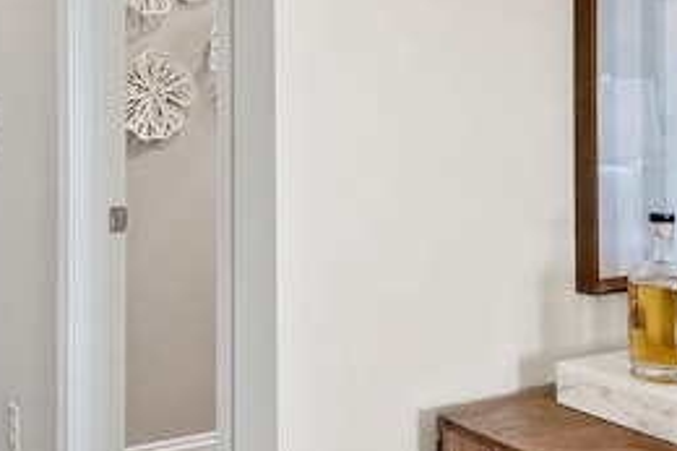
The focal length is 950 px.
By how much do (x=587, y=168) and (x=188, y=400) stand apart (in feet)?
6.01

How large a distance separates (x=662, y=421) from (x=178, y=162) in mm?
1876

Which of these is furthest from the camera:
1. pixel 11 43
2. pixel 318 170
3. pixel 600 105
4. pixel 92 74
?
pixel 11 43

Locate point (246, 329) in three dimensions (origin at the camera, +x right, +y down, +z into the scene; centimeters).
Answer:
(-13, 14, 130)

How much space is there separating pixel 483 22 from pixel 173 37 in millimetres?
1626

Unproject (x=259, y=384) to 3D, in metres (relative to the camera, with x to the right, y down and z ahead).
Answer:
(-0.11, 0.21, 1.28)

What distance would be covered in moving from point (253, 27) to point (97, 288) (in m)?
0.93

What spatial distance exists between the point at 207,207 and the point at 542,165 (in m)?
1.63

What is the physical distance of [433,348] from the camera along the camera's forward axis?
1379mm

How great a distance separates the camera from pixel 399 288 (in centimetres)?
134

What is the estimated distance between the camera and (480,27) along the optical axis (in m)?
1.38

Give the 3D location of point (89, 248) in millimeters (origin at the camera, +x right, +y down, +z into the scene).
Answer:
(-525, 49, 1967)

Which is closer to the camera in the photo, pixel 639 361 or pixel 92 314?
pixel 639 361

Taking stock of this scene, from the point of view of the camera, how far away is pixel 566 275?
151 centimetres

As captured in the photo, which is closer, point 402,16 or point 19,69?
point 402,16

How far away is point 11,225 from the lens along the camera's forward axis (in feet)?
7.66

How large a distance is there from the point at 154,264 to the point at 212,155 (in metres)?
0.38

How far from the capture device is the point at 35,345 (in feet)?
7.21

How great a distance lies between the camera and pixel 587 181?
149 centimetres

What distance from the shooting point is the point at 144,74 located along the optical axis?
9.03ft

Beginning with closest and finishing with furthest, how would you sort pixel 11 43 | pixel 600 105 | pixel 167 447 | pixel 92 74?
1. pixel 600 105
2. pixel 92 74
3. pixel 11 43
4. pixel 167 447

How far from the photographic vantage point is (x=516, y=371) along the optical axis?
1471 millimetres

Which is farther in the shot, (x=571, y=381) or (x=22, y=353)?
(x=22, y=353)
